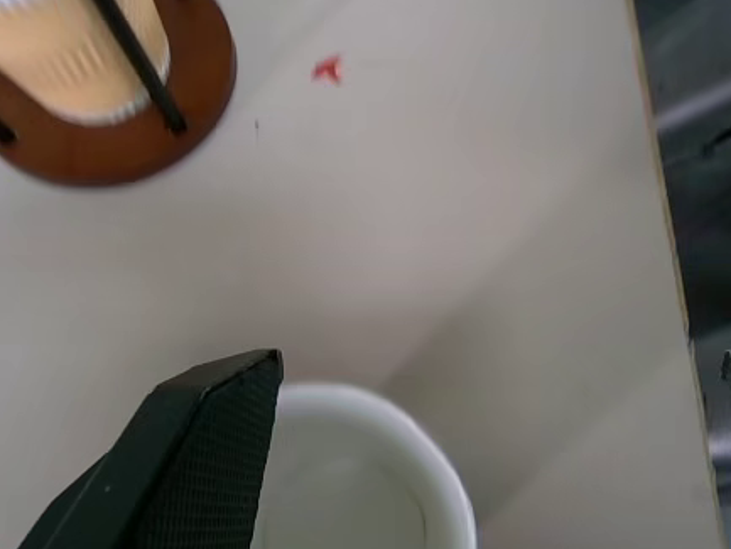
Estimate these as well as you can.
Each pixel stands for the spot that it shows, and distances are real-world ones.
Between point (61, 152) and point (297, 274), how far is it?
=> 103 mm
I need the actual distance from point (689, 532) to point (417, 294), not the on-screen one.
=> 131 mm
How far away does point (689, 532) sit from the point where this was shot?
=> 220 mm
At what distance from the camera does point (61, 152) appear?
=> 270 mm
camera to point (417, 294) distance pls
=> 251 mm
Tell me the distance between point (657, 323) and point (481, 239).
=> 74 mm
